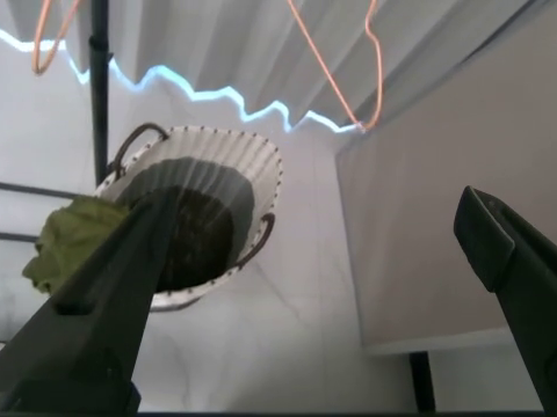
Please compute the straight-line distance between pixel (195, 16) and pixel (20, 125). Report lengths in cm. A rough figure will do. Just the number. 62
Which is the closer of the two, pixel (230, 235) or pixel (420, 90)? pixel (230, 235)
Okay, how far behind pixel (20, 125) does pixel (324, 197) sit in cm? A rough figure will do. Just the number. 35
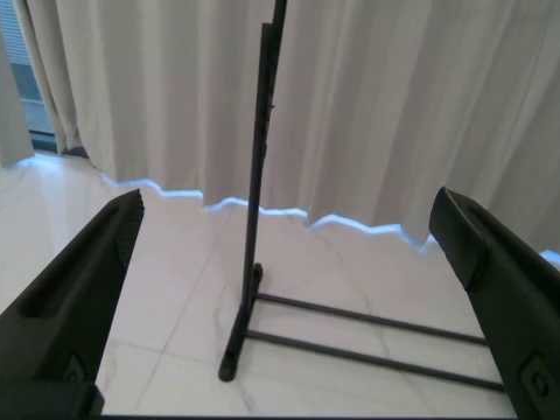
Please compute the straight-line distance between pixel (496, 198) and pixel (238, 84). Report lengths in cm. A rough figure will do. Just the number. 100
